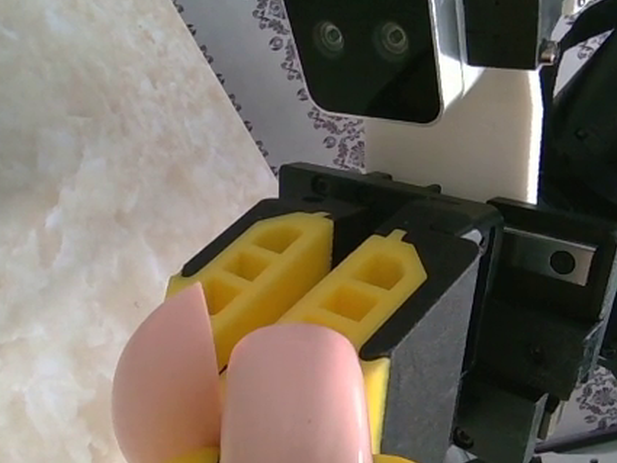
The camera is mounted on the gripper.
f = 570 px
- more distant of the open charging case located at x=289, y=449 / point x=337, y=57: point x=337, y=57
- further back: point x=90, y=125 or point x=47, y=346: point x=90, y=125
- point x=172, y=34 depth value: 0.517 m
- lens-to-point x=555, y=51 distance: 0.132 m
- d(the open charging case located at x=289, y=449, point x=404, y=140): 0.117 m
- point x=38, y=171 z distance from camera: 0.312 m
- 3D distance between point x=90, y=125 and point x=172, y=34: 0.185 m
